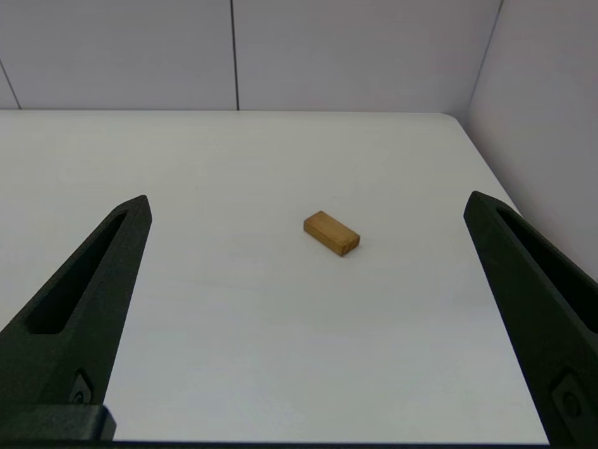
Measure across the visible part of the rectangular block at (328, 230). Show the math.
Physical size ≈ 6.2 cm
Edges: (308, 217), (354, 248)
Size in pixels = √((354 − 308)² + (248 − 217)²) = 55 px
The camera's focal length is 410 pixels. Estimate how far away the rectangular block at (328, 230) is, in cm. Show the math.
Distance from the camera = focal length × physical size ÷ size in pixels = 410 × 6.2 ÷ 55 = 46.2 cm
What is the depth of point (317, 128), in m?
0.66
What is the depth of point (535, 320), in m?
0.09
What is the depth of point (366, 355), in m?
0.34
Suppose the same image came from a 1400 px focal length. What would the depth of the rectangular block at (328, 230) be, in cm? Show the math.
Distance from the camera = focal length × physical size ÷ size in pixels = 1400 × 6.2 ÷ 55 = 157.8 cm
